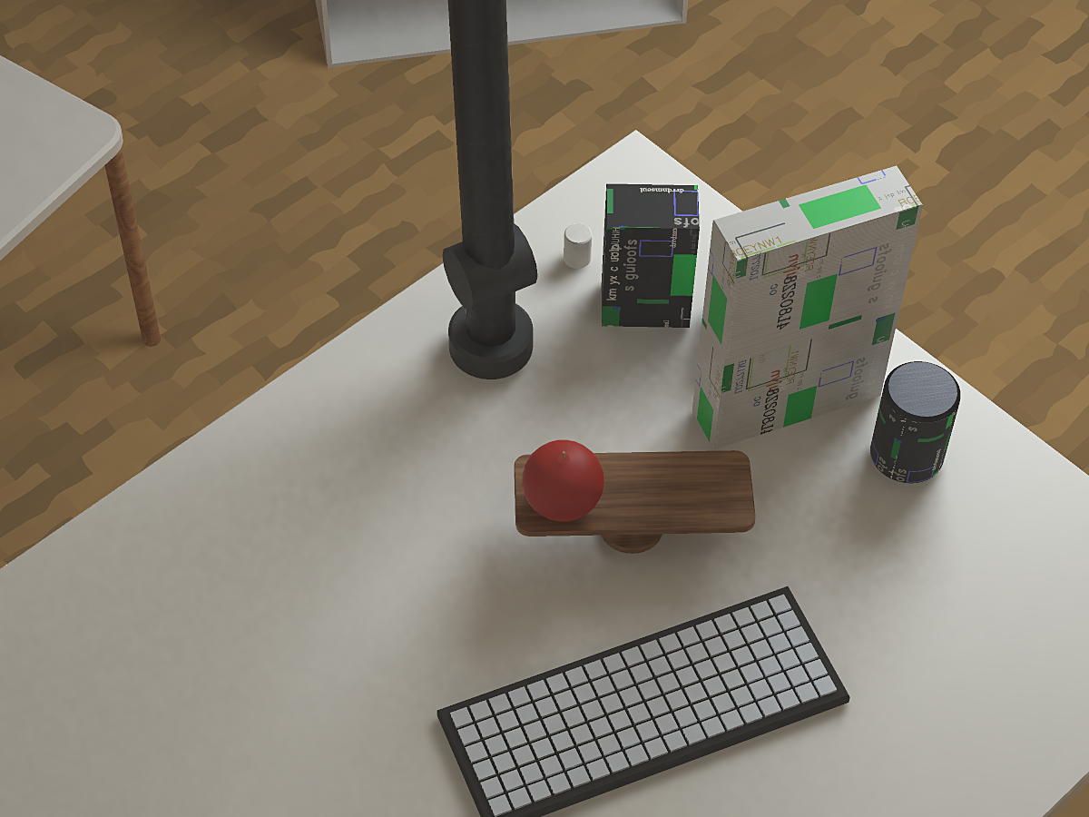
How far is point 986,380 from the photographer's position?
11.090 feet

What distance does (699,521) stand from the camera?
208.8cm

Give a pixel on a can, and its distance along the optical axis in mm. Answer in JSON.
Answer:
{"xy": [915, 421], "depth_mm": 2109}

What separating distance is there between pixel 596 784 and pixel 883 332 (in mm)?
536

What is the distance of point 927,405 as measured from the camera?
211.5 cm

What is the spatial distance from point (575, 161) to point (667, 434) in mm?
1483

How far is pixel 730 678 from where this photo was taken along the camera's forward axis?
204.0cm

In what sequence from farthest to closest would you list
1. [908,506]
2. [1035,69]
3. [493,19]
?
1. [1035,69]
2. [908,506]
3. [493,19]

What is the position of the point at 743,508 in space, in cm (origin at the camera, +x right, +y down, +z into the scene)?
(18.9, 9.5, 209.7)

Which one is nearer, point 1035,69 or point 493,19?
point 493,19

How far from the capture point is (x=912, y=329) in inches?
135.35

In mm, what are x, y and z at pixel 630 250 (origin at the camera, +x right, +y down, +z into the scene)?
(86, -159, 2210)

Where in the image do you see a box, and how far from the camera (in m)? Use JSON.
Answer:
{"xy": [802, 305], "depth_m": 2.076}

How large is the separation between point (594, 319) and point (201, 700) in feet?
1.923

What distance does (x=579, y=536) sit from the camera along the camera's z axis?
2.153m

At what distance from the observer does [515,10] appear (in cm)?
384.3

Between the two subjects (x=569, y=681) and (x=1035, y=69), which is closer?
(x=569, y=681)

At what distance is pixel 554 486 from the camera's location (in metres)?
2.035

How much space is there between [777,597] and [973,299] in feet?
4.915
